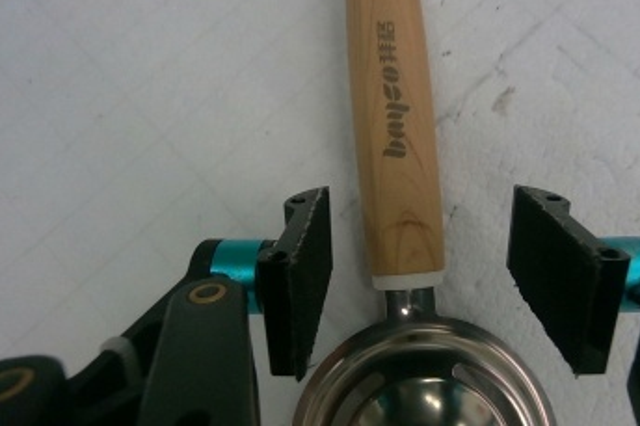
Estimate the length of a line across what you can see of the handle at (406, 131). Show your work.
Actual span ≈ 2.1 cm
Edges: (356, 136), (434, 129)
Span in pixels = √((434 - 356)² + (136 - 129)²) = 78 px
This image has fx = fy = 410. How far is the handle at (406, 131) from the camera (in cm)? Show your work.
Depth = focal length · actual span / span in pixels = 410 · 2.1 / 78 = 11.0 cm
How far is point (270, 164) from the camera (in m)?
0.126
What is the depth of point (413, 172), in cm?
10.5
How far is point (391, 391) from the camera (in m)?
0.088
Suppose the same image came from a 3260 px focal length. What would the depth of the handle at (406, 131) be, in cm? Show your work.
Depth = focal length · actual span / span in pixels = 3260 · 2.1 / 78 = 87.8 cm
